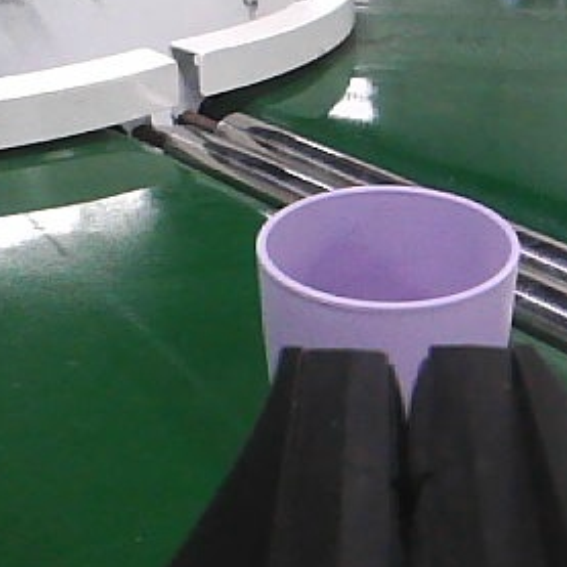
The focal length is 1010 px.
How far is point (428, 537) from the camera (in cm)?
8.4
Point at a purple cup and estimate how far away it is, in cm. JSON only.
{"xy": [398, 271], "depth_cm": 33.6}
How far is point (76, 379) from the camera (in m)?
0.40
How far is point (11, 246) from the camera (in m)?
0.50
